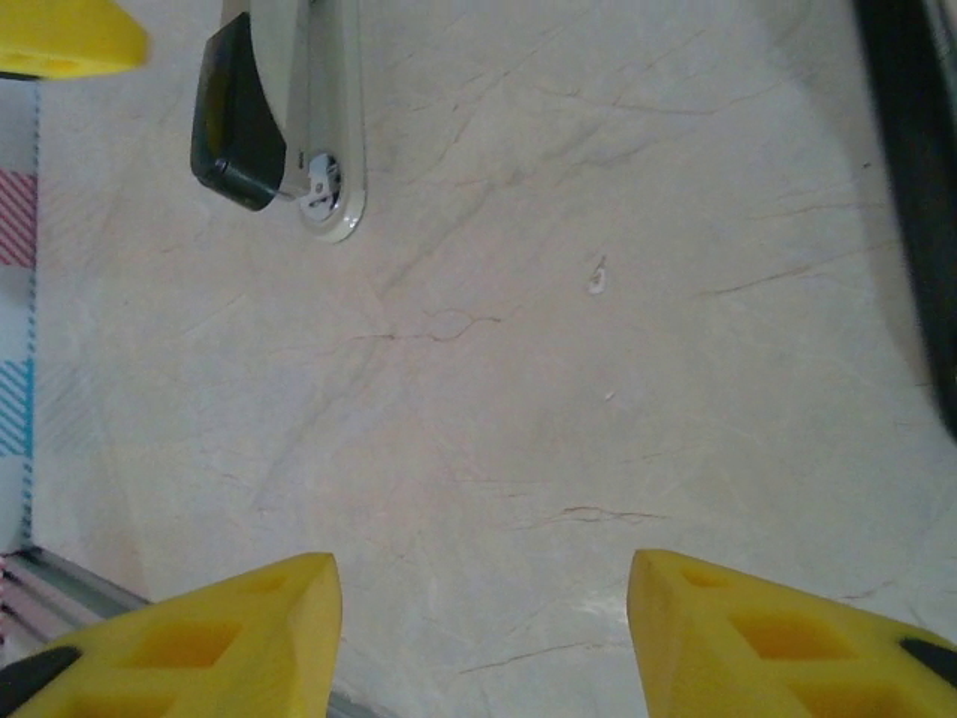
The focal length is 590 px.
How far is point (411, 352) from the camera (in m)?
0.225
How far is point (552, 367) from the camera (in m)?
0.188
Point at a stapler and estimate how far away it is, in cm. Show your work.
Location: (277, 120)
Opposite edges: (195, 121), (361, 121)
Apparent span = 361 - 195 = 166 px
Actual span: about 6.6 cm
Distance from the camera = focal length * actual span / apparent span = 590 * 6.6 / 166 = 23.5 cm
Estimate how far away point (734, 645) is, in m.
0.062
